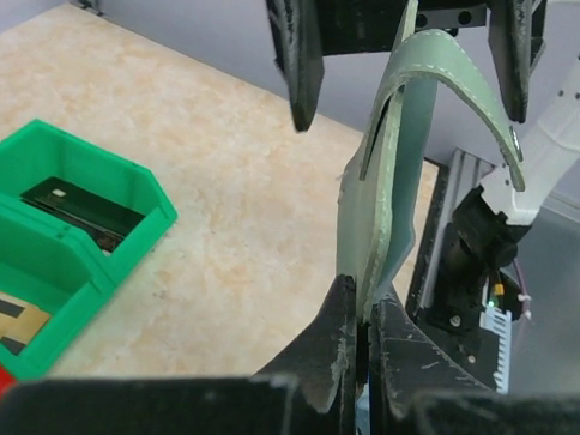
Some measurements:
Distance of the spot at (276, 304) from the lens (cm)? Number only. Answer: 61.1
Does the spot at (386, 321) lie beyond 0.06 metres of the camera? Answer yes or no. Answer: yes
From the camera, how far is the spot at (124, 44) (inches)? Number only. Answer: 35.4
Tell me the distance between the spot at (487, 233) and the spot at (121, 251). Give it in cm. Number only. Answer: 40.7
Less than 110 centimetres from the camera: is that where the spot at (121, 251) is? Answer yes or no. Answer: yes
